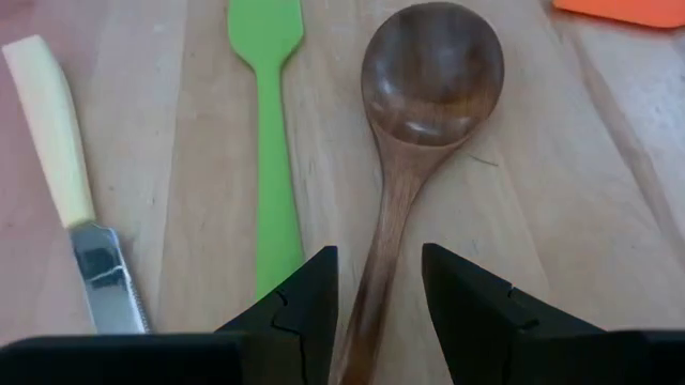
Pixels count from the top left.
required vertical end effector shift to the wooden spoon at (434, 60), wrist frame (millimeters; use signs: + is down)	-59
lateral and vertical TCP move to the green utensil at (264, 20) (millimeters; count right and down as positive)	(-53, -80)
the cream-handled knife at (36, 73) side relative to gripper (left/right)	left
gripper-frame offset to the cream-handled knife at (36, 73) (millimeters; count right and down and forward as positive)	(-155, -55, 73)
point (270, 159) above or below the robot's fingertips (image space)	above
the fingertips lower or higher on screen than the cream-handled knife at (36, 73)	lower
